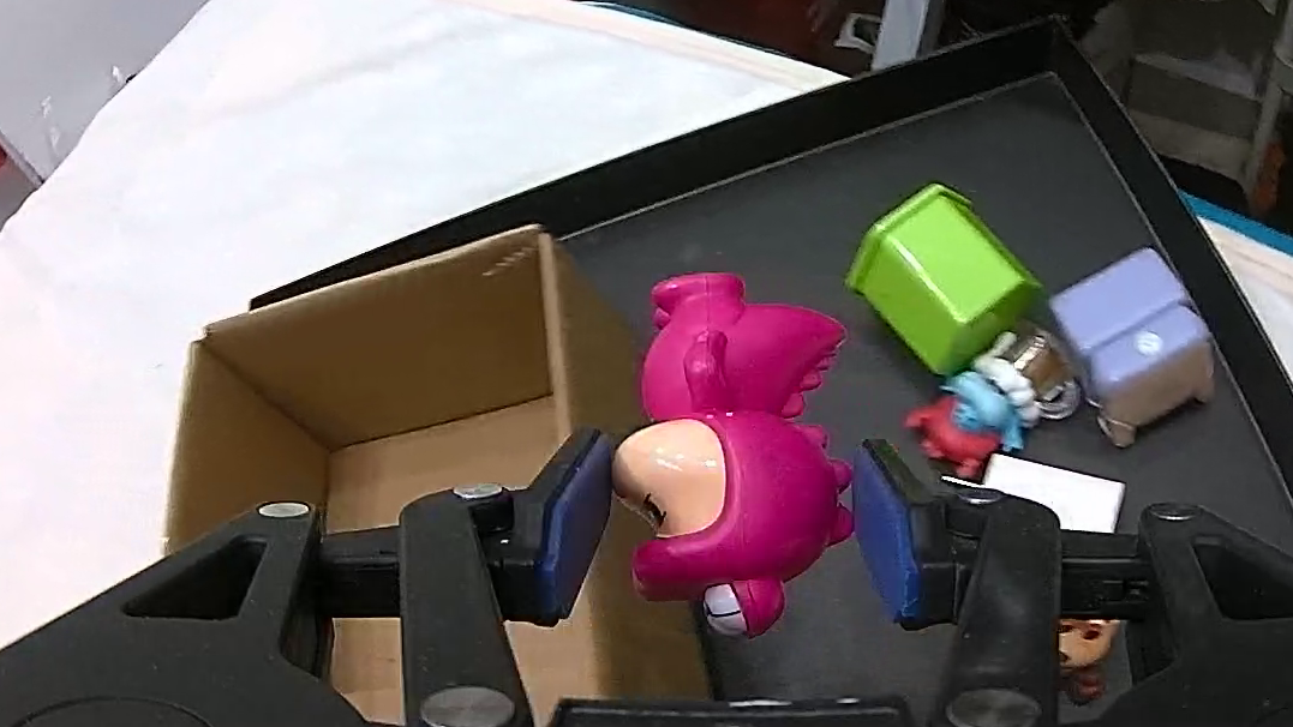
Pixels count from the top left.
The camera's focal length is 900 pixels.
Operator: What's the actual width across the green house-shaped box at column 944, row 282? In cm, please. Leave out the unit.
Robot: 5.5
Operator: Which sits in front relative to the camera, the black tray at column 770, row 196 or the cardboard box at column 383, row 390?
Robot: cardboard box
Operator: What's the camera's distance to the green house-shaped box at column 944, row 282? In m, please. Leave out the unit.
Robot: 0.287
